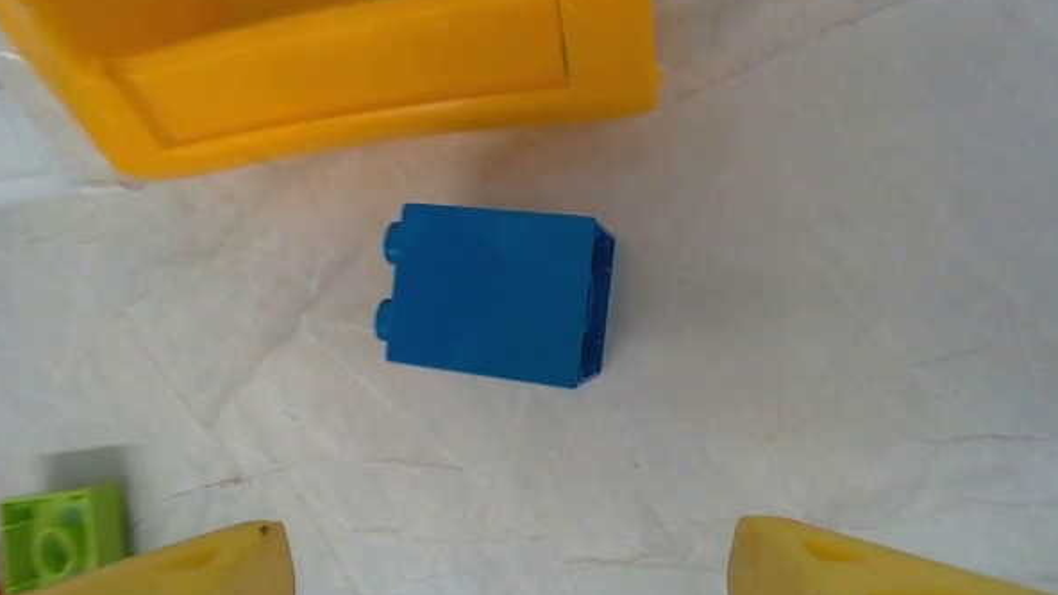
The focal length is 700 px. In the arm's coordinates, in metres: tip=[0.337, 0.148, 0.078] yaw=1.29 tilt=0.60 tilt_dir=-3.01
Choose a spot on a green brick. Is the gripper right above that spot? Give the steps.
Green brick: pixel (63, 536)
Spot straight below the gripper: (587, 472)
Error right in the image ≈ -0.136 m
Error up in the image ≈ -0.019 m
Image right, in the arm's axes = (cos(yaw), sin(yaw)) = (cos(1.29), sin(1.29)) = (0.277, 0.961)
Image up, in the arm's axes = (-sin(yaw), cos(yaw)) = (-0.961, 0.277)
Move = error right * image right + error up * image up = -0.136 * (0.277, 0.961) + (-0.019) * (-0.961, 0.277) = (-0.019, -0.136) m
Target = tip + move = (0.337, 0.148) + (-0.019, -0.136) = (0.318, 0.012) m
Distance to move = sqrt((-0.019)^2 + (-0.136)^2) = 0.137 m
Lined up (within 0.02 m)? 0.137 >= 0.02, so no
